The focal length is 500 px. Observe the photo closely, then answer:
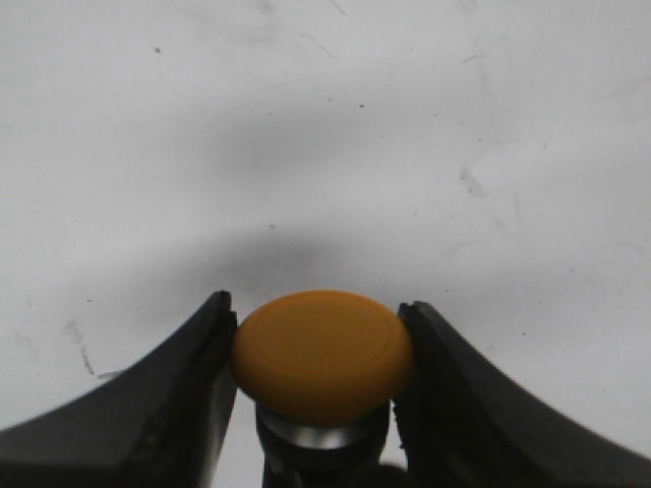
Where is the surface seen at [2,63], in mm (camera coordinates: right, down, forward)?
(-131, -64, 204)

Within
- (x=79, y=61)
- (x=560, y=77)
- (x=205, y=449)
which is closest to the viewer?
(x=205, y=449)

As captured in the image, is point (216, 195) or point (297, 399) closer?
point (297, 399)

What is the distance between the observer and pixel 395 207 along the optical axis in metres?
0.225

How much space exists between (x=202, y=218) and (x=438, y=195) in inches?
4.17

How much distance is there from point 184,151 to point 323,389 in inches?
5.93

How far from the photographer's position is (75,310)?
215 millimetres

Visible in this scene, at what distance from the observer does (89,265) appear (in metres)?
0.214

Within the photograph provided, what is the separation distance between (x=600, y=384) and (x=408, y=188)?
0.135m

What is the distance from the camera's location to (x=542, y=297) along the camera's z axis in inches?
9.29

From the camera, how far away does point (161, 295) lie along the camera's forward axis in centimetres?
21.8

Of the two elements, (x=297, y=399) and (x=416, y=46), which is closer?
(x=297, y=399)

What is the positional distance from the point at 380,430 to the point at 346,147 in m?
0.142

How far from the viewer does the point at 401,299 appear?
22.9 cm

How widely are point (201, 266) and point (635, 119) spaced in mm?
209

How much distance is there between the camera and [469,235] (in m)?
0.230

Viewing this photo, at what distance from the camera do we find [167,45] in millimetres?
210

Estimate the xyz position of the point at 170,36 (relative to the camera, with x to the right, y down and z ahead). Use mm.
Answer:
(-65, -77, 209)

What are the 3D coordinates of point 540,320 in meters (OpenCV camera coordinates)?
(0.101, 0.047, 0.237)

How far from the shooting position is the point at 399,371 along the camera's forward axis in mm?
97

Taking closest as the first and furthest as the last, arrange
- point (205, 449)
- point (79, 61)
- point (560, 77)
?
1. point (205, 449)
2. point (79, 61)
3. point (560, 77)

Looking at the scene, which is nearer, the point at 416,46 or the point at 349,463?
the point at 349,463

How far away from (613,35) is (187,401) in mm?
242
